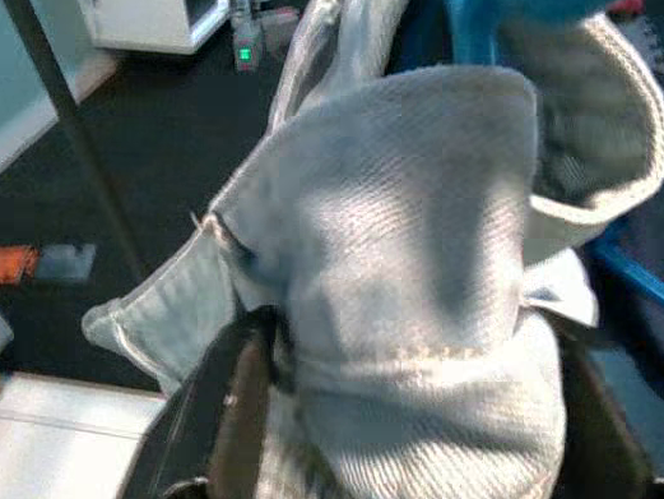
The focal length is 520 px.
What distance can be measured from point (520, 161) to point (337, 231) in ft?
0.09

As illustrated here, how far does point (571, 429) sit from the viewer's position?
0.245 feet

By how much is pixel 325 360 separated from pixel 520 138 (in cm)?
4.5

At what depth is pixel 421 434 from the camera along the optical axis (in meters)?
0.07

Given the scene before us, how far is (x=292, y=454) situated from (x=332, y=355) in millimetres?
28

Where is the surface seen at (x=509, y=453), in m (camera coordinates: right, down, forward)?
(0.025, 0.029, 0.072)

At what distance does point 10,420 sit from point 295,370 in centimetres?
97.6

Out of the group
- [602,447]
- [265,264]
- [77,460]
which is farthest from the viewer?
[77,460]

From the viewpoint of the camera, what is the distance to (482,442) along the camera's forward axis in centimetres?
7.1

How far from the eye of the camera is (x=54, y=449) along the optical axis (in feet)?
2.79

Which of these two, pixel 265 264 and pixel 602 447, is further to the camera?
pixel 265 264

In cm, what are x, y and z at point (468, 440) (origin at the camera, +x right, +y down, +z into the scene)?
(1.9, 2.7, 7.1)

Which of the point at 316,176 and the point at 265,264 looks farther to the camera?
the point at 265,264

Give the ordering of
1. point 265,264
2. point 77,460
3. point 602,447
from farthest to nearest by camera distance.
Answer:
point 77,460 > point 265,264 > point 602,447

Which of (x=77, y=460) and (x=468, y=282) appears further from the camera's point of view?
(x=77, y=460)

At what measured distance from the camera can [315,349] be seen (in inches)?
3.41

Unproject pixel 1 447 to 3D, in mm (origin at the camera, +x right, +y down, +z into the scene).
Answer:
(-528, 317, 857)

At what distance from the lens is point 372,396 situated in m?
0.08

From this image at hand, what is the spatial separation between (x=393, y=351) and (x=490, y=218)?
0.90 inches

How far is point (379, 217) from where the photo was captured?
0.234 ft

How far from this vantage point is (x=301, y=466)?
0.315 ft

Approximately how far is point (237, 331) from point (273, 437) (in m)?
0.03

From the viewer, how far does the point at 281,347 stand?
3.71 inches
